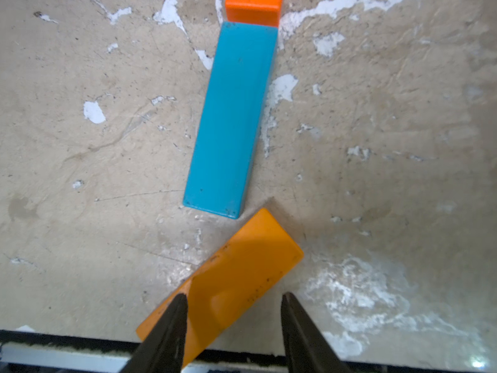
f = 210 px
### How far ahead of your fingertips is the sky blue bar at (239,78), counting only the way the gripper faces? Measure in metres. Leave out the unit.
0.052

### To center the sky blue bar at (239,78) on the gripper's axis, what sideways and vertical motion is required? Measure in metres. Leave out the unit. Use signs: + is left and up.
-0.002, 0.086

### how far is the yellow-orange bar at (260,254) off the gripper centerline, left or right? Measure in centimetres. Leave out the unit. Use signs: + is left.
-1.3

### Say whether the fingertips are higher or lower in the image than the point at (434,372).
higher

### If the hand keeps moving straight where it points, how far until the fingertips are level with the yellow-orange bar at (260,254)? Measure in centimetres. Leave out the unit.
1.6

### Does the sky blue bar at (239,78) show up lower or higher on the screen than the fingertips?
higher

